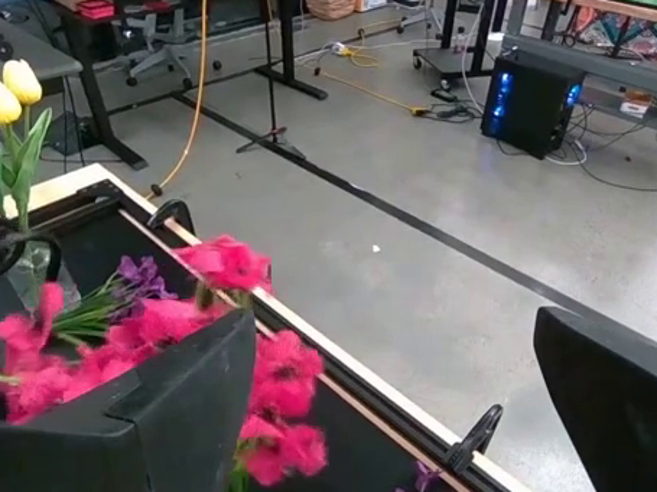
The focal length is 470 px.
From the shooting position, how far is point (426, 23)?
477.9 centimetres

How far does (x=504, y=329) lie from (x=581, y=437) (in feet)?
5.893

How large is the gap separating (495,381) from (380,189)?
1.219 meters

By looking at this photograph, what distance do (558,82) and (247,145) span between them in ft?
5.901

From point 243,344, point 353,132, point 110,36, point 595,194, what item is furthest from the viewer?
point 110,36

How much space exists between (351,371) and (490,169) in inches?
91.05

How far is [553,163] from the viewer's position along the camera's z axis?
8.849ft

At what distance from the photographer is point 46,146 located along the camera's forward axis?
8.800ft

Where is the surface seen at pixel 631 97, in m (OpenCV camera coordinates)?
(1.775, -0.871, 2.595)

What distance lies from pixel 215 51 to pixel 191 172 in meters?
1.809

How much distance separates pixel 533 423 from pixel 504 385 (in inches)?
5.94

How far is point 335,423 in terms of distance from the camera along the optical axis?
54.8 centimetres

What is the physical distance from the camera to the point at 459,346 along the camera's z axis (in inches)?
66.18

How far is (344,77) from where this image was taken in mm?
3642

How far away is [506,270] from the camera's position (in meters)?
1.993

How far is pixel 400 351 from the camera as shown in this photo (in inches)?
65.86

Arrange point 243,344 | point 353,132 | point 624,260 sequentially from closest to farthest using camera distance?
point 243,344
point 624,260
point 353,132

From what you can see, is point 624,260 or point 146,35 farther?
point 146,35

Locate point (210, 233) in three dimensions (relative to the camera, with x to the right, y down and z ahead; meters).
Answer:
(-0.539, -0.060, 2.189)

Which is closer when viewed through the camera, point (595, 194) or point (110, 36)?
point (595, 194)

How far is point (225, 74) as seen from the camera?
3.638 m

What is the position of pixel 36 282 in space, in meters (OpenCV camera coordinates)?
(-0.375, 0.047, 0.625)

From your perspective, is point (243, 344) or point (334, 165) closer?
point (243, 344)
